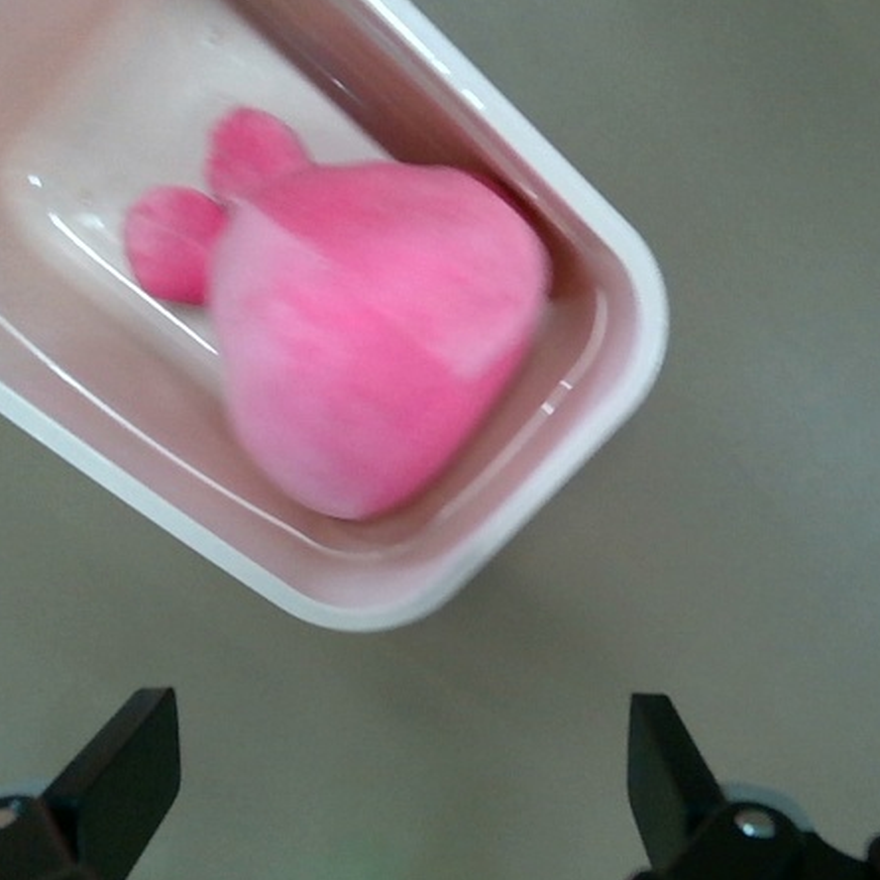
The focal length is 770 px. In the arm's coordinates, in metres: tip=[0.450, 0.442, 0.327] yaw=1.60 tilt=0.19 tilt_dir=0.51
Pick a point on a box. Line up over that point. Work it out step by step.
Box: pixel (617, 349)
Where the gripper would land: (392, 379)
Error right in the picture ≈ 0.103 m
Error up in the picture ≈ 0.039 m
Picture right, in the arm's axes = (cos(yaw), sin(yaw)) = (cos(1.60), sin(1.60)) = (-0.029, 1.000)
Picture up, in the arm's axes = (-sin(yaw), cos(yaw)) = (-1.000, -0.029)
Move = error right * picture right + error up * picture up = 0.103 * (-0.029, 1.000) + 0.039 * (-1.000, -0.029) = (-0.042, 0.102) m
New position = tip + move = (0.450, 0.442) + (-0.042, 0.102) = (0.408, 0.544) m
Distance to move = sqrt((-0.042)^2 + 0.102^2) = 0.110 m
Lined up before the move (within 0.02 m)? 0.110 >= 0.02, so no
